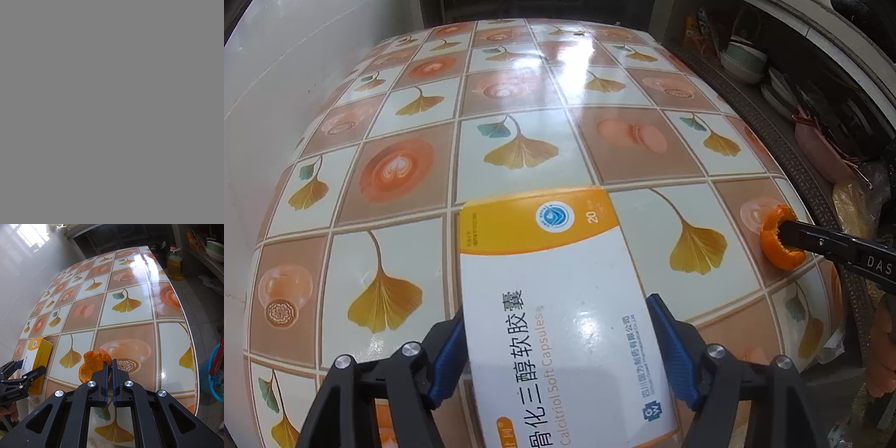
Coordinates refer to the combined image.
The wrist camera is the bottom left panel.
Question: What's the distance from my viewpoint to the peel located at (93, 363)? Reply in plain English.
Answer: Around 117 mm.

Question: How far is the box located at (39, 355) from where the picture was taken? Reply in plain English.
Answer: Maybe 176 mm.

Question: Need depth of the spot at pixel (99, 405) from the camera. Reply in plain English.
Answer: Somewhere near 65 mm.

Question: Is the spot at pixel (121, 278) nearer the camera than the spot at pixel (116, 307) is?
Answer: No

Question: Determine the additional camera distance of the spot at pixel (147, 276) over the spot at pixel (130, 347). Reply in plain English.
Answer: Roughly 64 mm.

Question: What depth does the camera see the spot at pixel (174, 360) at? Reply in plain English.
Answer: The spot at pixel (174, 360) sits about 111 mm away.

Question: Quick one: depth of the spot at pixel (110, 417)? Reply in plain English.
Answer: Depth: 104 mm.

